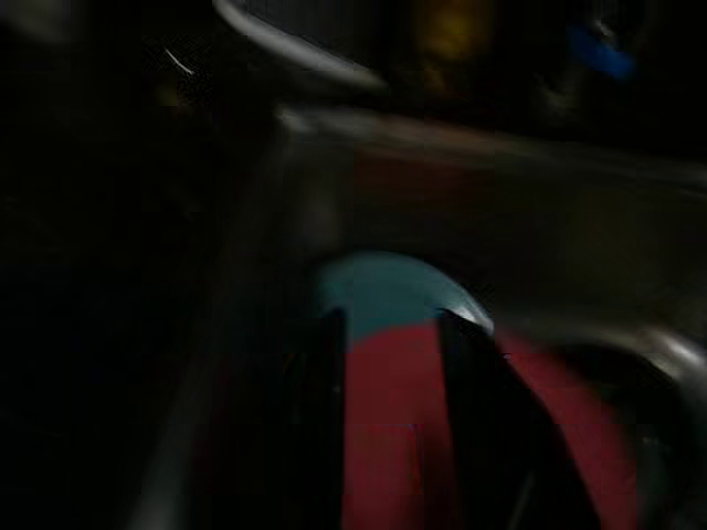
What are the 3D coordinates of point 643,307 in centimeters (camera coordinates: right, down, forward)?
(30.0, 5.5, 45.8)

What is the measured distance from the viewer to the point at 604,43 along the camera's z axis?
0.349m

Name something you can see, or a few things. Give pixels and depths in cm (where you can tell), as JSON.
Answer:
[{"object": "plate", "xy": [393, 441]}, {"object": "blue bowl", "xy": [387, 289], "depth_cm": 40.4}]

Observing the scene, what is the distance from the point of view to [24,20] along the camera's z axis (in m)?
0.340

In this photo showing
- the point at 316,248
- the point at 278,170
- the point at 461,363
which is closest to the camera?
the point at 461,363

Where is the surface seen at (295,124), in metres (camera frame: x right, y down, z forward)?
(-0.046, -0.101, 0.341)

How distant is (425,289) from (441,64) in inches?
8.03

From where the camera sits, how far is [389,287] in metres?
0.406

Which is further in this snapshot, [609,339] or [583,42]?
[609,339]

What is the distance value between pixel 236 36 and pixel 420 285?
0.269 metres

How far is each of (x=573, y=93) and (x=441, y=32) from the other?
133mm

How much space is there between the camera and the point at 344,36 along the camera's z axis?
34.1 centimetres

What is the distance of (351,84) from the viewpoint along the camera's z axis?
0.365 metres

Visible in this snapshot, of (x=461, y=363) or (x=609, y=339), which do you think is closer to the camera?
(x=461, y=363)

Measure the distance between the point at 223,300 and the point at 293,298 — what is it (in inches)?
6.33

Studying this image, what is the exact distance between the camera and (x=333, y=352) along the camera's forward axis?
0.082 meters

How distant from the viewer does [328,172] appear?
0.364 meters

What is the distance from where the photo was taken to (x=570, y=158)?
0.379 m
